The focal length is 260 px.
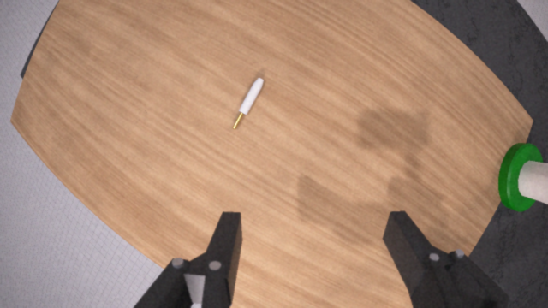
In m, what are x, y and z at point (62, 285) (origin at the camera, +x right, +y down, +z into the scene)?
(-1.555, 0.968, 1.298)

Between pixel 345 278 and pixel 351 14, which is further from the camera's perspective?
pixel 345 278

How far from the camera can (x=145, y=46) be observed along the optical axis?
252 millimetres

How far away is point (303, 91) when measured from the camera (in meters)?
0.248

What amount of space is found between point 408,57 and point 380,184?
138 mm

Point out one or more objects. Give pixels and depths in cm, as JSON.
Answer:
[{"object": "plug", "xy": [248, 100], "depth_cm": 24.2}]

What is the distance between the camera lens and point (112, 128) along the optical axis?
0.261 metres

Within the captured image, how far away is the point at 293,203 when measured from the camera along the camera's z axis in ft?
0.843

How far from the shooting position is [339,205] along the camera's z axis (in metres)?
0.255

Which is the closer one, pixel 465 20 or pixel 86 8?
pixel 465 20

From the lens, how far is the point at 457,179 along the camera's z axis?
246 mm

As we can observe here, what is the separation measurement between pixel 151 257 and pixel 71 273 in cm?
175.0

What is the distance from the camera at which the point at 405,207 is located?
0.825ft

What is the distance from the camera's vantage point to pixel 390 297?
0.261 m

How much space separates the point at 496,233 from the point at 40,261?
243.5cm

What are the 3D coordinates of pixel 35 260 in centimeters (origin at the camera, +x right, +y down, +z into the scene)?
(-186.3, 83.3, 130.2)

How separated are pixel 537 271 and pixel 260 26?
22.59 inches
